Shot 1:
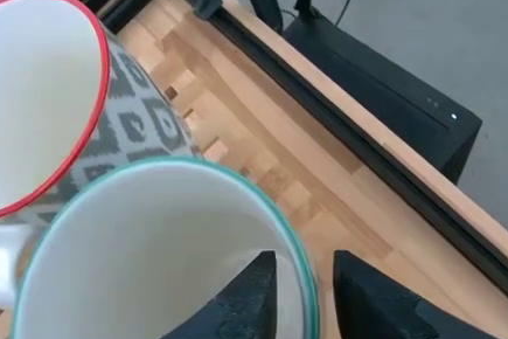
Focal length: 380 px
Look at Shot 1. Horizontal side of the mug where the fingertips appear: right
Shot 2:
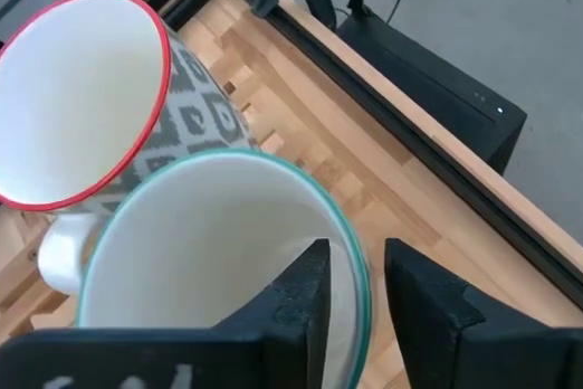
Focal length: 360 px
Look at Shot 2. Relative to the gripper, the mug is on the left.
